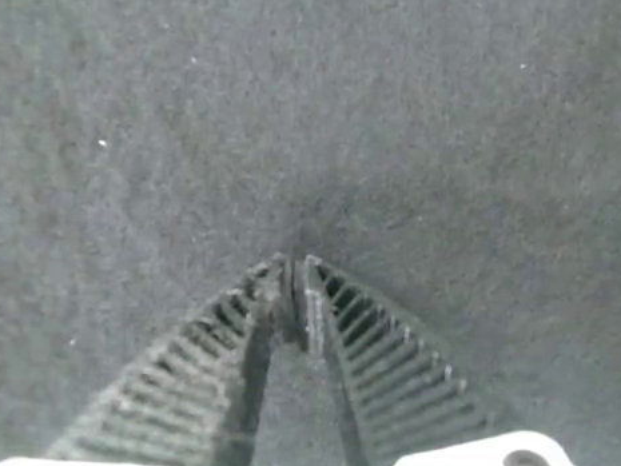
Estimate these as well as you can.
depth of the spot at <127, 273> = 133 millimeters
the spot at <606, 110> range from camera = 120 millimeters
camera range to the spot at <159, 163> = 127 millimeters
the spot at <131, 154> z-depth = 127 millimeters
